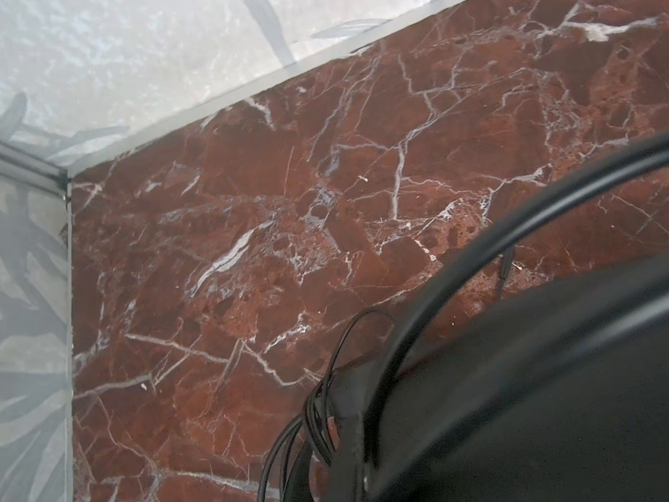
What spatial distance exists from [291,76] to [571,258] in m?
0.376

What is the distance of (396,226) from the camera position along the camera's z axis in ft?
1.103

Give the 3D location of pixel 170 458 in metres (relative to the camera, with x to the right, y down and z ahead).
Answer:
(-0.167, 0.201, 0.368)

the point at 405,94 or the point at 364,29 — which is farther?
the point at 364,29

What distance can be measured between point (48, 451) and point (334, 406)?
0.434 meters

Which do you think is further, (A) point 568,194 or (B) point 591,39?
(B) point 591,39

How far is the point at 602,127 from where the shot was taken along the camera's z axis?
0.937 feet

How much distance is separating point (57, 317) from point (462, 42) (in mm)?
632

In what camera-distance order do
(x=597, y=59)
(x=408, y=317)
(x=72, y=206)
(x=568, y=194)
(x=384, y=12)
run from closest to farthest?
(x=568, y=194)
(x=408, y=317)
(x=597, y=59)
(x=384, y=12)
(x=72, y=206)

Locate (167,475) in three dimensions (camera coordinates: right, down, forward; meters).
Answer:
(-0.168, 0.216, 0.365)

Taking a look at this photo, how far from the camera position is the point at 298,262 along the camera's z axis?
1.200 ft

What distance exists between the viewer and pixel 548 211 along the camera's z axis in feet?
0.198

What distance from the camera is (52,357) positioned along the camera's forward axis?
0.496 metres

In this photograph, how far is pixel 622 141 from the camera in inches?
10.93

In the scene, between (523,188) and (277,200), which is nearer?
(523,188)

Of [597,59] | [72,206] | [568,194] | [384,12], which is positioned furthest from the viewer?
[72,206]

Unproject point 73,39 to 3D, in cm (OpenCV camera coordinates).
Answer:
(-27.1, -21.0, 38.4)

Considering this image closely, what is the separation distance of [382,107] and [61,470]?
581 millimetres

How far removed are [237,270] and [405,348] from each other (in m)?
0.331

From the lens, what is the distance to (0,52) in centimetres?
38.5

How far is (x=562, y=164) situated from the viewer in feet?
0.958

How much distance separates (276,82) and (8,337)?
44.4cm

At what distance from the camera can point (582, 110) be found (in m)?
0.295
